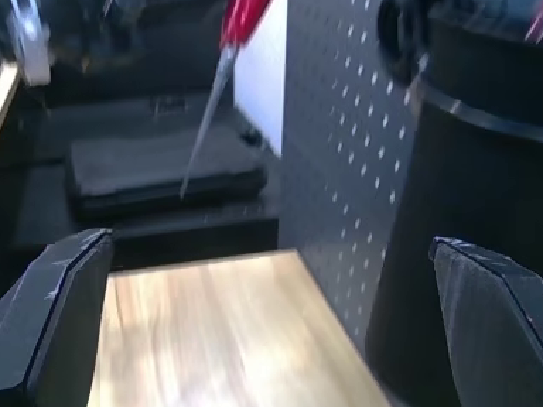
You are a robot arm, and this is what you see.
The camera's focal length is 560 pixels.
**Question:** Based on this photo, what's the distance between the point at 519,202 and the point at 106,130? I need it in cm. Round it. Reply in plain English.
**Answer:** The distance is about 122cm.

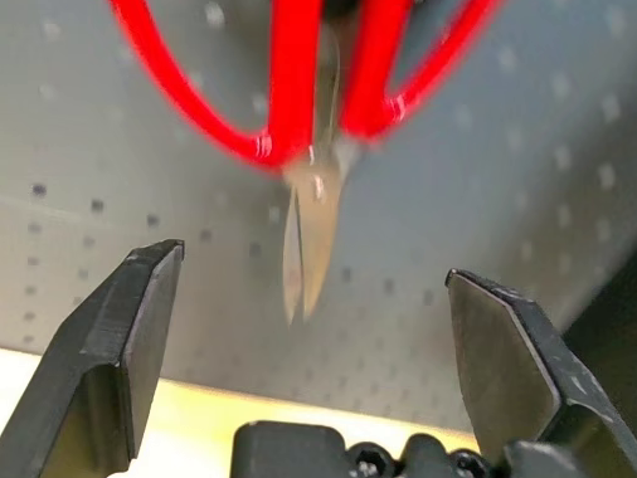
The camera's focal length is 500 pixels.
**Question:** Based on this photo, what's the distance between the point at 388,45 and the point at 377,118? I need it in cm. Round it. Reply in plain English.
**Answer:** The distance is about 2cm.

